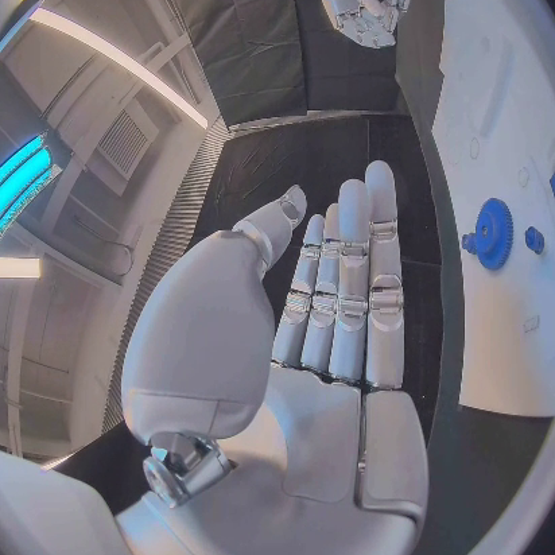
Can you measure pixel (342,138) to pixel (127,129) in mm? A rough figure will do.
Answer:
1935
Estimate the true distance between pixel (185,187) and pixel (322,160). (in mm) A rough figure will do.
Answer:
1103
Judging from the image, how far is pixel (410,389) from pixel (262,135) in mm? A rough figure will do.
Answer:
1456
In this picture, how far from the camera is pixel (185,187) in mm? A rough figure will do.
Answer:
1315
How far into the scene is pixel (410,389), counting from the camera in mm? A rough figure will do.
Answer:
534
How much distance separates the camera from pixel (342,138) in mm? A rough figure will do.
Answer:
899
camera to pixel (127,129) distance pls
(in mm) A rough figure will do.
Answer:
1160
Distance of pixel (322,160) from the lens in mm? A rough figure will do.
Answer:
898
